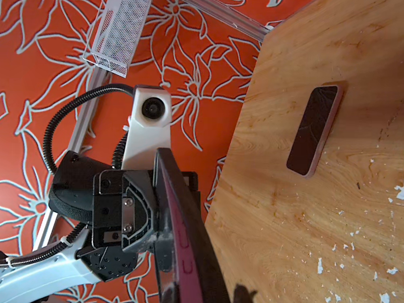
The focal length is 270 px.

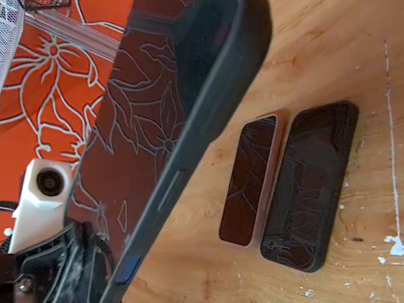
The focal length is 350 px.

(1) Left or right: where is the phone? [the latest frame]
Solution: Right
